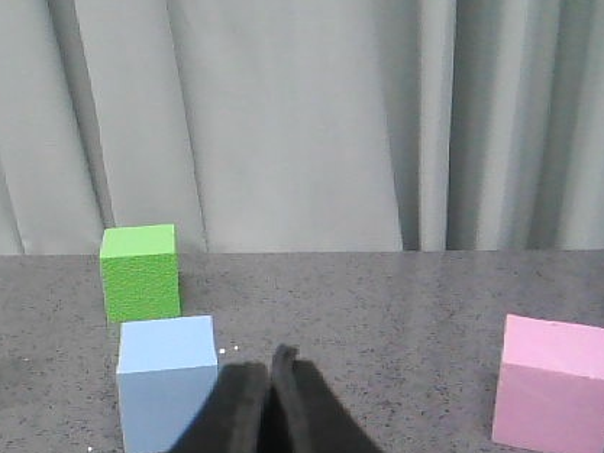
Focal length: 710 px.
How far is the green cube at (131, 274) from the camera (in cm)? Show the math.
Real span: about 6.0 cm
Opposite edges: (102, 276), (177, 271)
Span in the image = sqrt((177 - 102)^2 + (276 - 271)^2) = 75 px
Distance = focal length * real span / span in the image = 710 * 6.0 / 75 = 56.8 cm
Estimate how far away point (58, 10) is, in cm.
64.0
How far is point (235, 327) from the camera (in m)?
0.579
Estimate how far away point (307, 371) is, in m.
0.115
